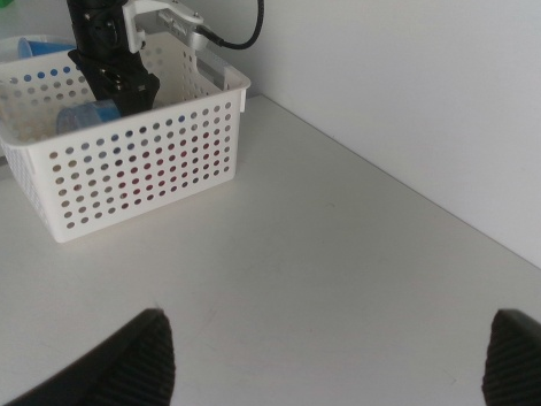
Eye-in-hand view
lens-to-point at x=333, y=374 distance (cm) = 49
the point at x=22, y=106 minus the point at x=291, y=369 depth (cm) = 15
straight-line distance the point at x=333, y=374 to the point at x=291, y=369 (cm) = 4
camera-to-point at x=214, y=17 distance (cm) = 91
